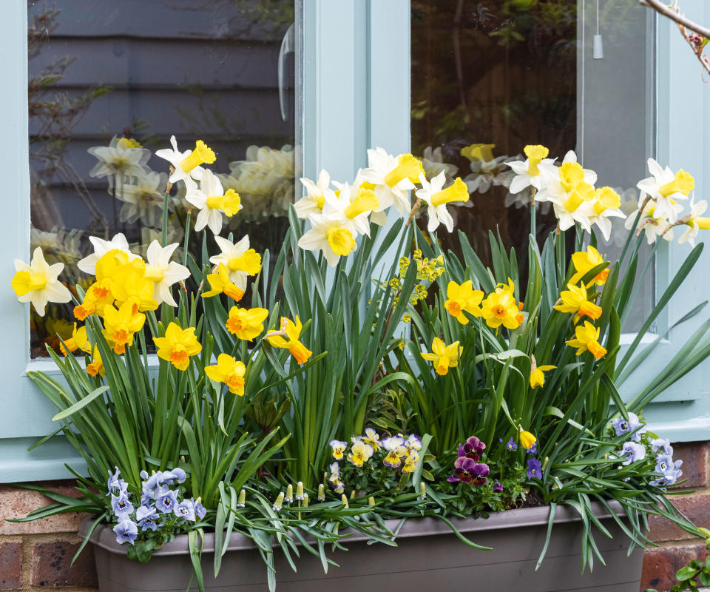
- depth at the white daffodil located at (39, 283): 50.6 inches
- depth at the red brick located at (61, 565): 53.9 inches
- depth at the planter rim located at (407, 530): 51.2 inches
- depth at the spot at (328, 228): 49.4 inches
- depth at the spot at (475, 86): 61.1 inches
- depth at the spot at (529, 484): 53.9 inches
